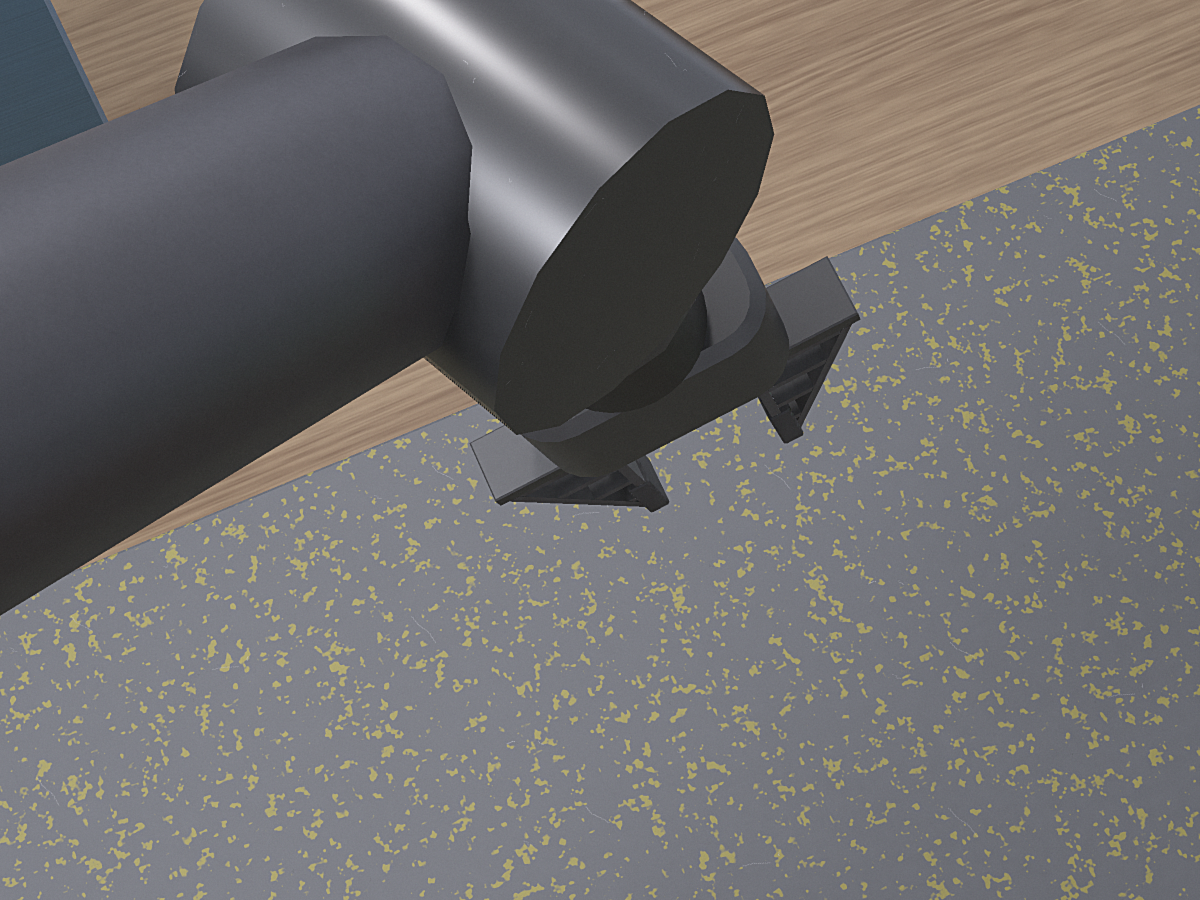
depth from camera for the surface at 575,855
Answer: About 80.2 centimetres.
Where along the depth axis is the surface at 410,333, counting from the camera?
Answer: About 29.9 centimetres.
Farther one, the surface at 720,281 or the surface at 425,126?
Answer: The surface at 720,281.
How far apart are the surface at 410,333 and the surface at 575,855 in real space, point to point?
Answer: About 53.9 centimetres.
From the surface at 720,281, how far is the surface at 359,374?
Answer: About 16.7 centimetres.
